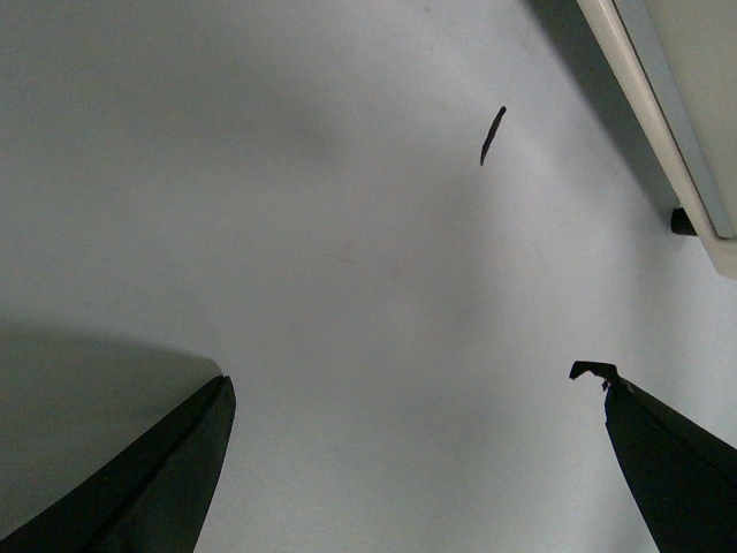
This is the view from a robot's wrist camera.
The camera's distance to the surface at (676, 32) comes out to 0.124 meters.
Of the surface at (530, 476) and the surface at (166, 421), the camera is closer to the surface at (166, 421).
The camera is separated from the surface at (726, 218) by 0.201 meters.
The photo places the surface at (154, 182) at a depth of 0.086 meters.
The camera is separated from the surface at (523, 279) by 0.173 meters.
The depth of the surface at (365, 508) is 0.134 meters.
